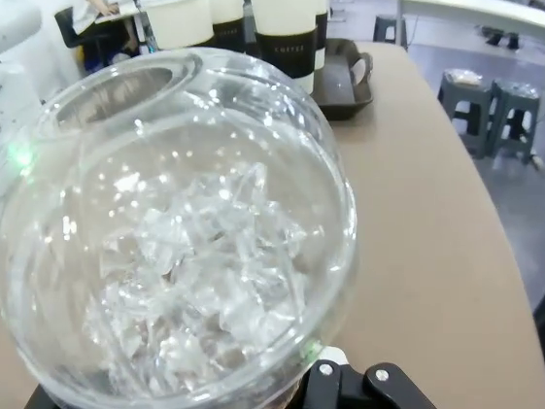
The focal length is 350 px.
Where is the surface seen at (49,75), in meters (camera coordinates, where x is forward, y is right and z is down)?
(2.571, -1.991, -1.184)

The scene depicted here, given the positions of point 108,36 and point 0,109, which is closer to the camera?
point 0,109

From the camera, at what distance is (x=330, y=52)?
1.951 feet

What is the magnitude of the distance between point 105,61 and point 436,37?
3.560 m

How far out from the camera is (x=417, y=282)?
0.230m

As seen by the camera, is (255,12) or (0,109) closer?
(255,12)

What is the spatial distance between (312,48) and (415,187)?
8.81 inches

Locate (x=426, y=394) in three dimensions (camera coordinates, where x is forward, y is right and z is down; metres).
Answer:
(0.169, 0.090, 0.109)

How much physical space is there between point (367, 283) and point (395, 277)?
0.021 metres

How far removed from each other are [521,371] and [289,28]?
403 millimetres

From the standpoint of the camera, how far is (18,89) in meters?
0.581

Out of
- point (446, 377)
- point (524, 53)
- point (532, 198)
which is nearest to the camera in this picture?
point (446, 377)

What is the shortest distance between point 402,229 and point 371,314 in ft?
0.275

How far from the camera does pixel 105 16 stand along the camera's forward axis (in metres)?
1.879

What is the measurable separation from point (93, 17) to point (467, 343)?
2605mm

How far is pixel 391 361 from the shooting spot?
19.0 cm

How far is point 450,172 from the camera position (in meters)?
0.319

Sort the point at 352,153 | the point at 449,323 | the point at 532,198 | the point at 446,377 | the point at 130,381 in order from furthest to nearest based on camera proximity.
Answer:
the point at 532,198
the point at 352,153
the point at 449,323
the point at 446,377
the point at 130,381

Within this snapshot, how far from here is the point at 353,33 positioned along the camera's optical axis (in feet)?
11.840

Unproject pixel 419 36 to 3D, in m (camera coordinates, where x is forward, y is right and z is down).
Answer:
(3.535, 1.704, -1.961)

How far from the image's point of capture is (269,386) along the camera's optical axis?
6.1 centimetres

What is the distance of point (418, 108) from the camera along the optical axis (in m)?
0.422

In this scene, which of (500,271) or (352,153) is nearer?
(500,271)
